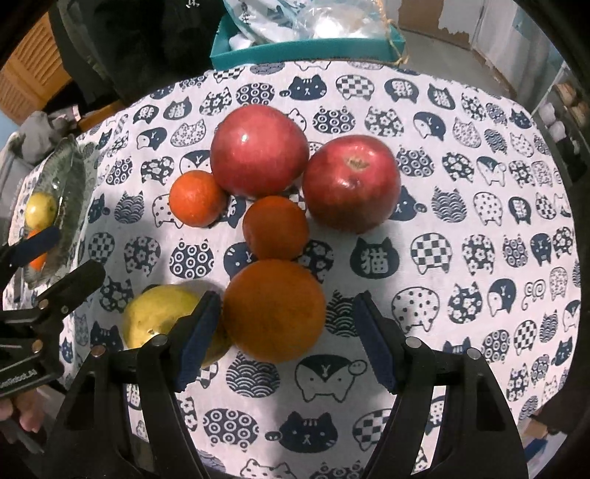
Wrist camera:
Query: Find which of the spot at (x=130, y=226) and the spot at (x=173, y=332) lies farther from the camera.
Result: The spot at (x=130, y=226).
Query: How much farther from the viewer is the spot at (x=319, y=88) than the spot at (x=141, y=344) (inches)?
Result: 3.7 inches.
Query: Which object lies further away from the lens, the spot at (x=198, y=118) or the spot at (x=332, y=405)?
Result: The spot at (x=198, y=118).
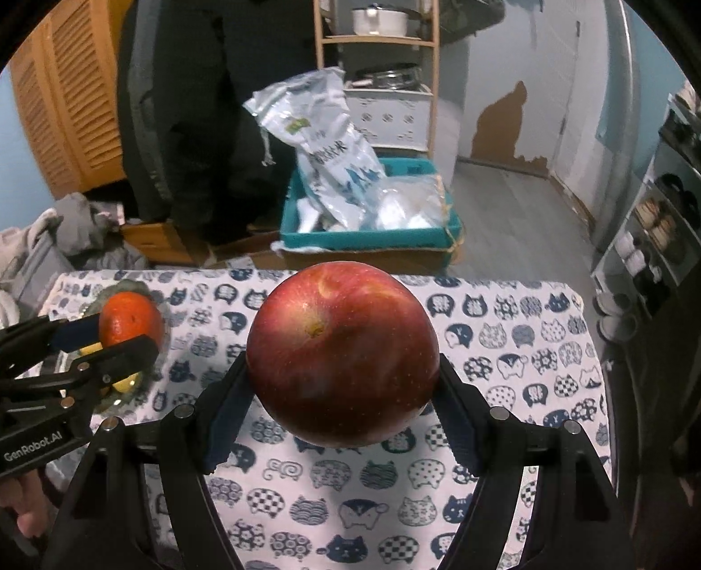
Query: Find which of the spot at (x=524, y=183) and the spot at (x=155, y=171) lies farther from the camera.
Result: The spot at (x=524, y=183).
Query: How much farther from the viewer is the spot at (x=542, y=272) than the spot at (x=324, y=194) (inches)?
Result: 14.4 inches.
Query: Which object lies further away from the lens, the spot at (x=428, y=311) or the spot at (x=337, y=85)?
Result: The spot at (x=337, y=85).
